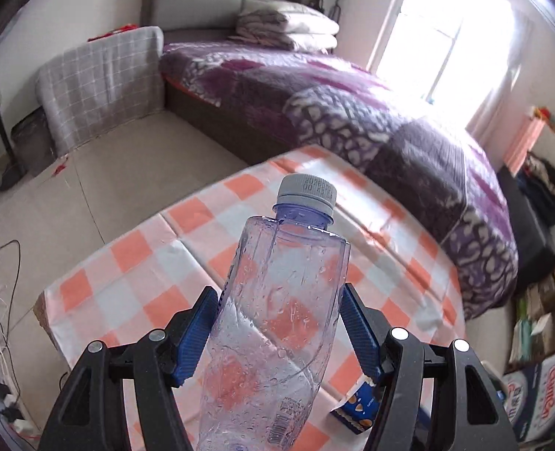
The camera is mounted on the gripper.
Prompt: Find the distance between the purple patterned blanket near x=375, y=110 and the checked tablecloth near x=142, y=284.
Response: approx. 738 mm

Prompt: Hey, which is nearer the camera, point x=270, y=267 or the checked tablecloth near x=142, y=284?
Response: point x=270, y=267

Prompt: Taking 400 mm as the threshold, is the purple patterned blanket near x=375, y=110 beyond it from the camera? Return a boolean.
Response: true

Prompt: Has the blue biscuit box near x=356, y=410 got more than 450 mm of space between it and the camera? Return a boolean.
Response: false

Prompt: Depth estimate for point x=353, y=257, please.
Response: approx. 352 mm

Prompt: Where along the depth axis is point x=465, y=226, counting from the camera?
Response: approx. 409 mm

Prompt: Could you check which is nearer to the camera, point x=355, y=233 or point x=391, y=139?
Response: point x=355, y=233

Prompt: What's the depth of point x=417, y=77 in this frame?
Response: approx. 1703 mm

